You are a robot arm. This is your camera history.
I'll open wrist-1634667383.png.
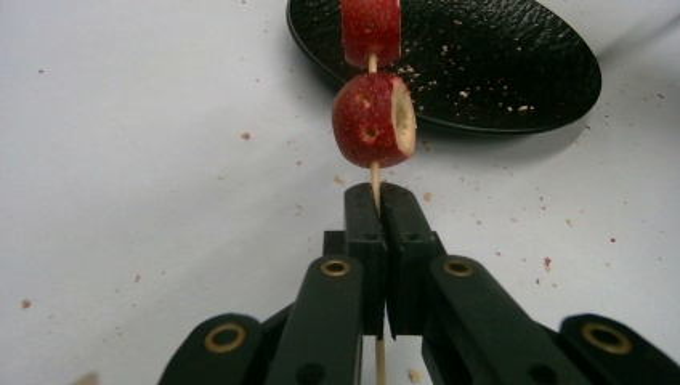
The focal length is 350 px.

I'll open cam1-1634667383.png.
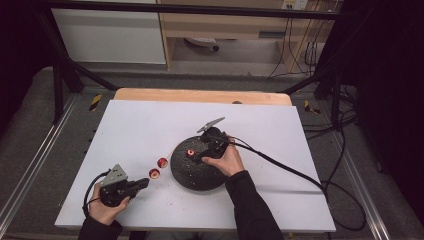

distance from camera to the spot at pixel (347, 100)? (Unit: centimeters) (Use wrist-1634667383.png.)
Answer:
The spot at pixel (347, 100) sits about 8.6 cm away.
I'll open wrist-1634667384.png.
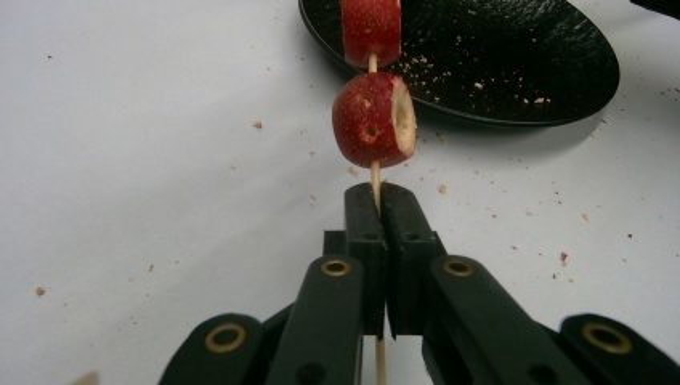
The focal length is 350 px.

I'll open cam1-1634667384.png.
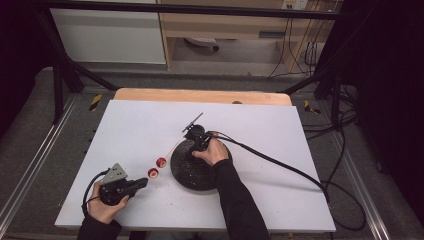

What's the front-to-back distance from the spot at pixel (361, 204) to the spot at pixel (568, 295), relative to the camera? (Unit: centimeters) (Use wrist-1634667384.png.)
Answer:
Approximately 4.8 cm.
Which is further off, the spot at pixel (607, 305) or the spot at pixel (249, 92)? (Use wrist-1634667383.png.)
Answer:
Looks like the spot at pixel (249, 92).
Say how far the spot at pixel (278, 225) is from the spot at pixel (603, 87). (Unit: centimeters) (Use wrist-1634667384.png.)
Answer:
Close to 20.3 cm.
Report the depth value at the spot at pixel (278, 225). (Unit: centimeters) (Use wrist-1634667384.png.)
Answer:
14.4 cm.
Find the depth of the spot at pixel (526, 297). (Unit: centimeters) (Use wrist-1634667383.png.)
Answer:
About 14.2 cm from the camera.
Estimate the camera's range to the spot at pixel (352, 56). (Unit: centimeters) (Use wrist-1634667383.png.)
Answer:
It's about 10.3 cm away.
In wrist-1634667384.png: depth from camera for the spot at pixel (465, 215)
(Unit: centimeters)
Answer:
The spot at pixel (465, 215) sits about 15.9 cm away.
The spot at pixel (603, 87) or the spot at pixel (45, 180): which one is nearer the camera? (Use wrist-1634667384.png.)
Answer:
The nearer one is the spot at pixel (45, 180).
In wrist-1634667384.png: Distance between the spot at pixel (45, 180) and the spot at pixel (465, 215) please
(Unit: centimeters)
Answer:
Approximately 18.0 cm.
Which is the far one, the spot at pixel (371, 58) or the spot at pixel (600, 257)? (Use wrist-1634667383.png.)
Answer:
The spot at pixel (600, 257) is farther.
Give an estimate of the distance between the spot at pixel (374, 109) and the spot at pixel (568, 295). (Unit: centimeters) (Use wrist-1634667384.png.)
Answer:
It's about 12.1 cm.
